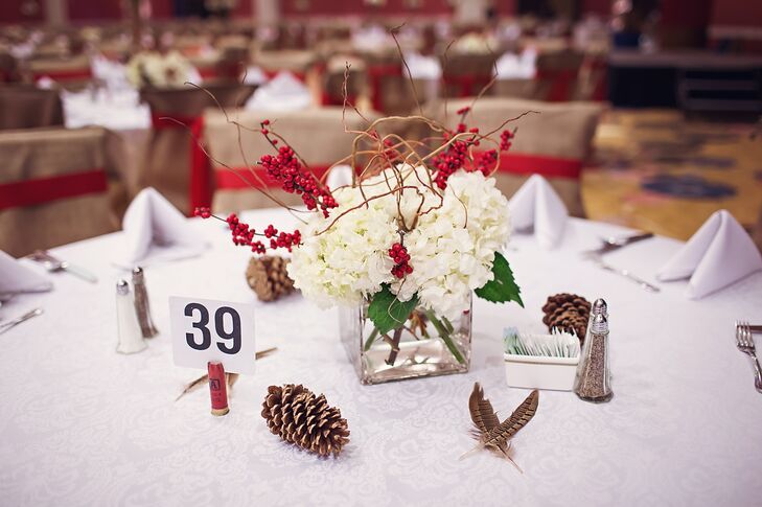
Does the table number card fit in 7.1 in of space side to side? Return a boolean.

true

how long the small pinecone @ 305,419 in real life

I'd put the small pinecone @ 305,419 at 3.8 in.

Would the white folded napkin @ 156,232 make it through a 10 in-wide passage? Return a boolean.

true

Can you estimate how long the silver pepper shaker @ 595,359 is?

I'd put the silver pepper shaker @ 595,359 at 4.5 in.

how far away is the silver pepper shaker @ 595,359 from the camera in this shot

Close to 46.2 in.

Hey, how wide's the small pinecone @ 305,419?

Maybe 2.4 in.

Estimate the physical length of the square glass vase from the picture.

around 6.0 in

